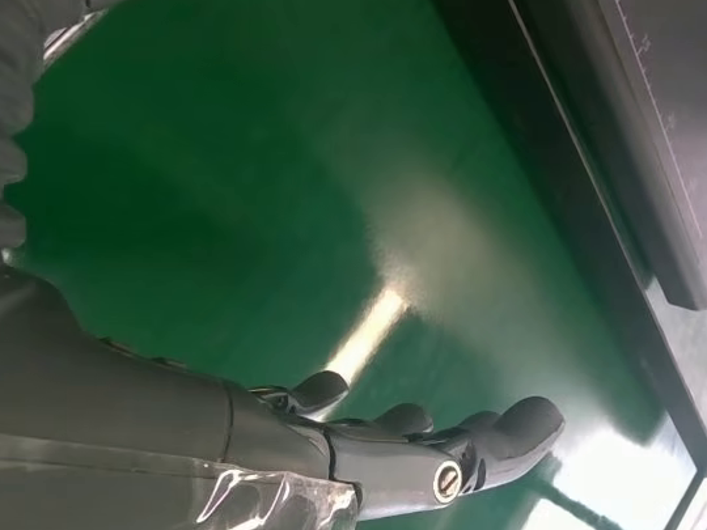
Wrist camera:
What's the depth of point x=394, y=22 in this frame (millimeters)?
About 264 mm
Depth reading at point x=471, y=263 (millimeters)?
About 322 mm
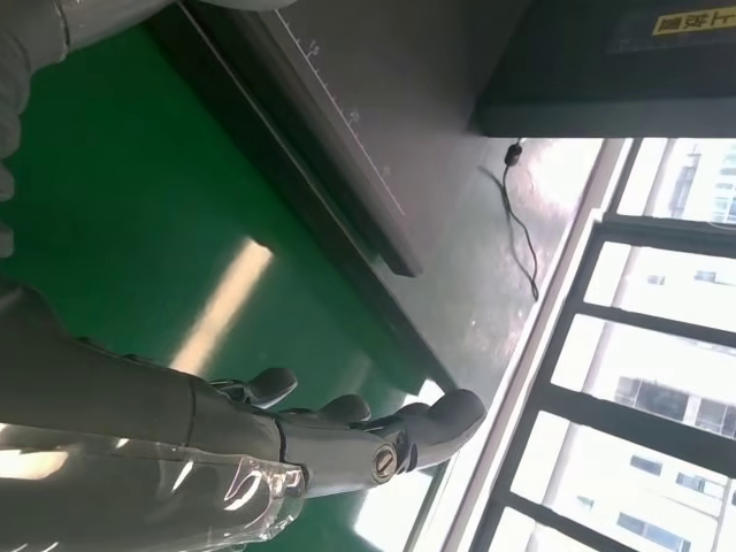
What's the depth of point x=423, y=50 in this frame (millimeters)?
About 310 mm
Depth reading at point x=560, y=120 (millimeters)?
About 346 mm
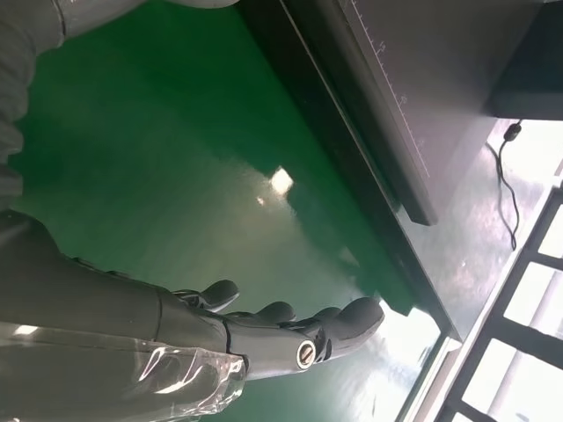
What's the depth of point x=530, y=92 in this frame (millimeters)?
About 326 mm
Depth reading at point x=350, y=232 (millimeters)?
About 391 mm
